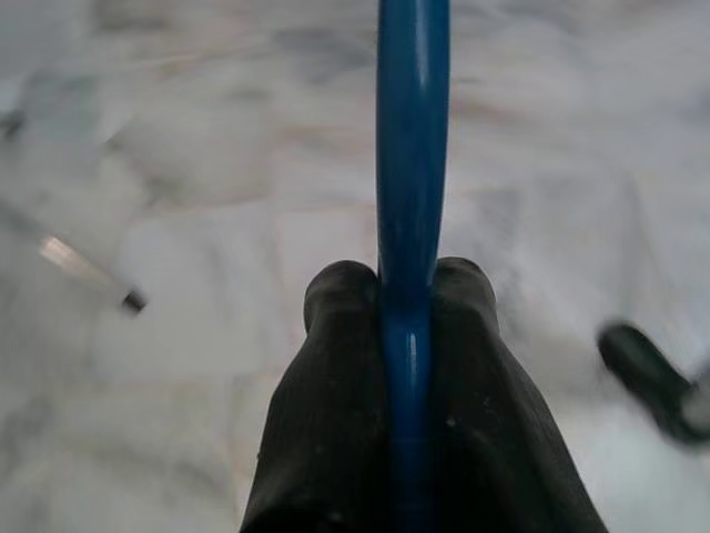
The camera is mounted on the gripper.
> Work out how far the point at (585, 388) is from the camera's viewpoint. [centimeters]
~62.7 centimeters
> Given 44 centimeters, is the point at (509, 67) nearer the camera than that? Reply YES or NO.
NO
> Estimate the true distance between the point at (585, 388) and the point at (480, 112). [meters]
~0.486 meters
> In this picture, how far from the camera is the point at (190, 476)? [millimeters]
~711 millimeters
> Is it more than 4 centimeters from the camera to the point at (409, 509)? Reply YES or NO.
YES
